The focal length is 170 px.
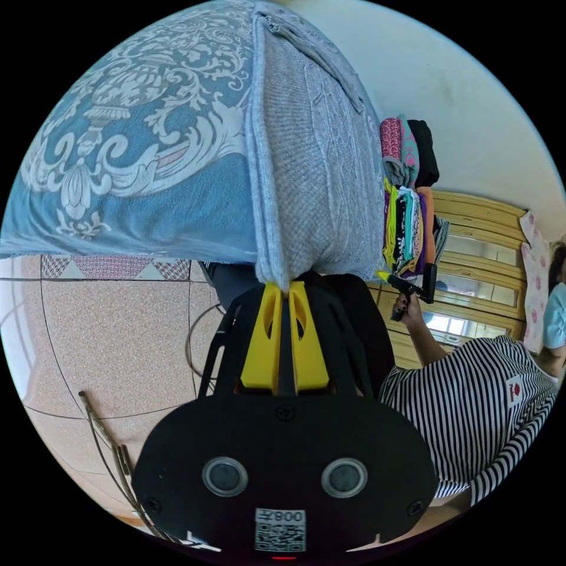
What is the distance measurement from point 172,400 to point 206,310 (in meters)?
0.577

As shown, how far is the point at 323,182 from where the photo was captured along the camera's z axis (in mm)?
210

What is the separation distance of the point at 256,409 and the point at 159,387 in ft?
3.154

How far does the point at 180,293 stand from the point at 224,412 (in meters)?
0.749

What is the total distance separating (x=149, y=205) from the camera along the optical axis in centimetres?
9.5

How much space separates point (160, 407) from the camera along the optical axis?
23.86 inches

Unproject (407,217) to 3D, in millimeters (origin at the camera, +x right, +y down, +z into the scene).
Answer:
(625, -361, 662)

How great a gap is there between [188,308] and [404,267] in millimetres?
1088

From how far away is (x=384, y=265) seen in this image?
2.521 feet

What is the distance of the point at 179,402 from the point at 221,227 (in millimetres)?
1053

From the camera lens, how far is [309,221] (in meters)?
0.196

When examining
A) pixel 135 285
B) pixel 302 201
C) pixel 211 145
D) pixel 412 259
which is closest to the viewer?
pixel 211 145

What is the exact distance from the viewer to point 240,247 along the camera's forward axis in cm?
22.0

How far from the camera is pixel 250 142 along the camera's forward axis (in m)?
0.123

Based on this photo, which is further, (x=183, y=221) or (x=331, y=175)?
(x=331, y=175)

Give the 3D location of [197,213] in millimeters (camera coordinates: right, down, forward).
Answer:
(-77, -66, 126)

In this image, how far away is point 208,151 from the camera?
0.337 feet

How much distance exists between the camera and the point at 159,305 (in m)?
0.585

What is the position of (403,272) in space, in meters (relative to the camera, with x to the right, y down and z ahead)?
(0.639, -0.086, 0.753)

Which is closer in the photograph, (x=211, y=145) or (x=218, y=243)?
(x=211, y=145)

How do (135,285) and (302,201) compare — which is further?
(135,285)

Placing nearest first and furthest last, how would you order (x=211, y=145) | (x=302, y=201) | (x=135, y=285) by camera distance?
(x=211, y=145)
(x=302, y=201)
(x=135, y=285)

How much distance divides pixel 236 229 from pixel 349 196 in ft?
0.813
